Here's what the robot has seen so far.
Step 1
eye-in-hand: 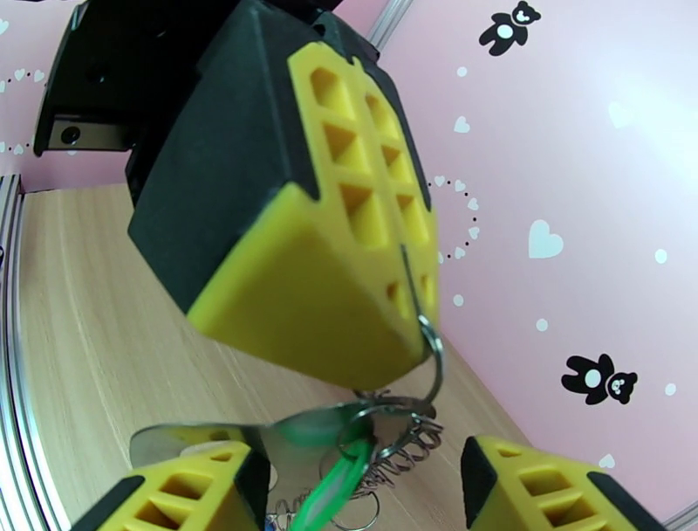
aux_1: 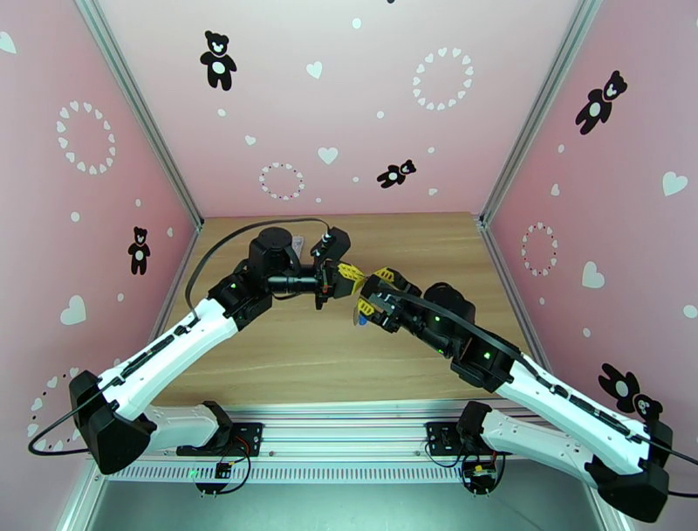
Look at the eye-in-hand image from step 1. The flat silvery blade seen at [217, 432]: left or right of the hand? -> Left, that's it.
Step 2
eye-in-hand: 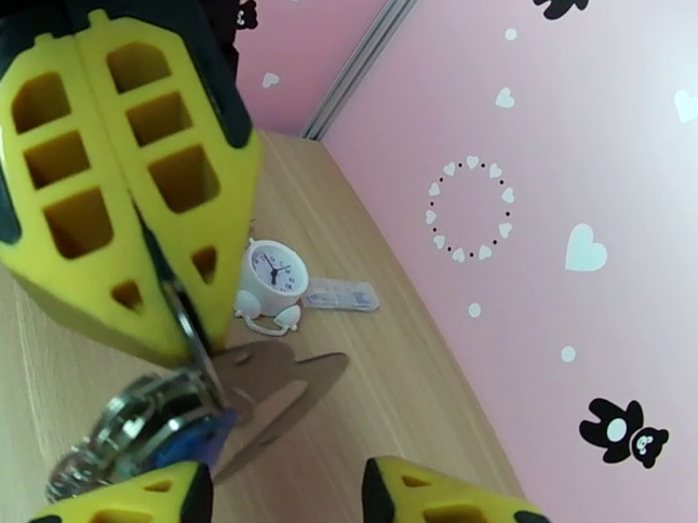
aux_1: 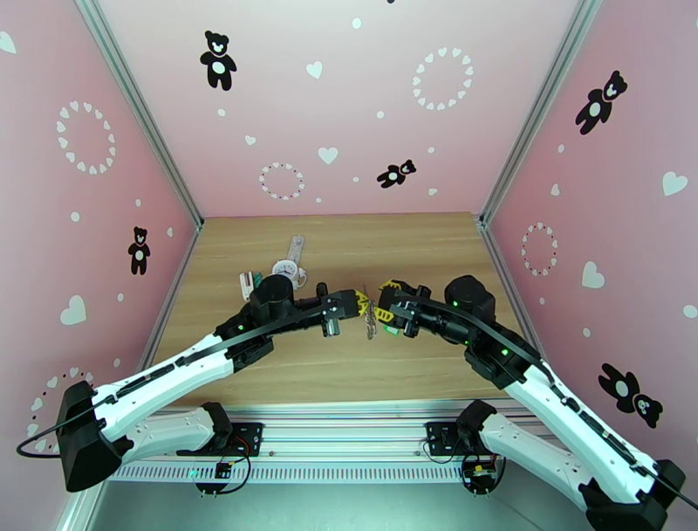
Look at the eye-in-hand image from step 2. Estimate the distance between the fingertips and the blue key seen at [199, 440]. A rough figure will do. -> 2 centimetres from the fingertips.
